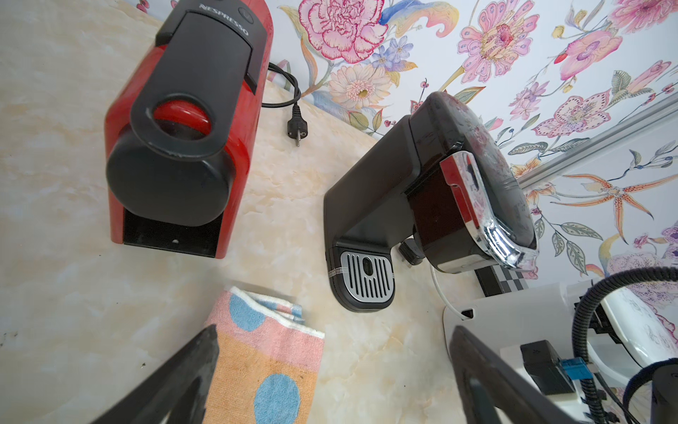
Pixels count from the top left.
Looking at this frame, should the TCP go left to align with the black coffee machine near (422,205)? no
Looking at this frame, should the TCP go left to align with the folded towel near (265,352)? yes
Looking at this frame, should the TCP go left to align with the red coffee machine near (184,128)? yes
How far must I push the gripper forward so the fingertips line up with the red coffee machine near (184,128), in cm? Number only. 6.8
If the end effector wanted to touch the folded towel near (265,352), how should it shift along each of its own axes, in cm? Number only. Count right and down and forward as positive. -6.9, 13.4, 8.4
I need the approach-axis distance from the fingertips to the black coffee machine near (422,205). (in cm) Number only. 16.6
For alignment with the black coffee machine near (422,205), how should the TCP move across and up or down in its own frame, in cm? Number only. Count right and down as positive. 9.4, 2.6
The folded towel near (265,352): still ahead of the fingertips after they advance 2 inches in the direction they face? yes
